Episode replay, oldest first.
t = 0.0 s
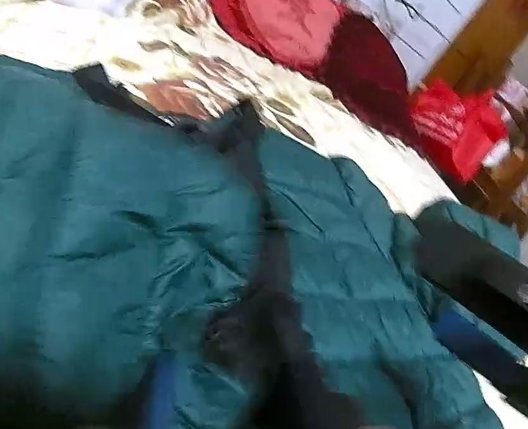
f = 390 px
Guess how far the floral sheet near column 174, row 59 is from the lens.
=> 46.6cm.
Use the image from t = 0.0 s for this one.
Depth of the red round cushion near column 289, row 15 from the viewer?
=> 91.6cm.
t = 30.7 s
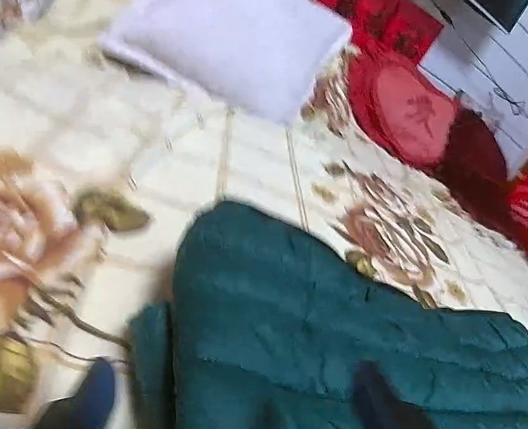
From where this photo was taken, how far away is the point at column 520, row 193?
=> 134.5cm.
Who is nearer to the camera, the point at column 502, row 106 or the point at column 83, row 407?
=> The point at column 83, row 407.
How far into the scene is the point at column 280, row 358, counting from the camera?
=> 17.9cm.
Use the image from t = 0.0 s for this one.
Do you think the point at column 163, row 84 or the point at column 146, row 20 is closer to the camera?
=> The point at column 163, row 84.
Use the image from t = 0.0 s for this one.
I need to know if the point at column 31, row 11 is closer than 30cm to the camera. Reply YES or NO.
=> NO.
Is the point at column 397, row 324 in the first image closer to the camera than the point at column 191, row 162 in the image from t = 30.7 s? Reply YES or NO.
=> YES.
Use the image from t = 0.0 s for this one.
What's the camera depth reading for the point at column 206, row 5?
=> 83.7cm.
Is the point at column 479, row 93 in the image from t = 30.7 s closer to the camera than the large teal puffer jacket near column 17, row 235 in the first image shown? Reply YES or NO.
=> NO.
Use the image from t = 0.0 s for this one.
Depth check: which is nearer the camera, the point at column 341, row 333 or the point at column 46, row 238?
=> The point at column 46, row 238.
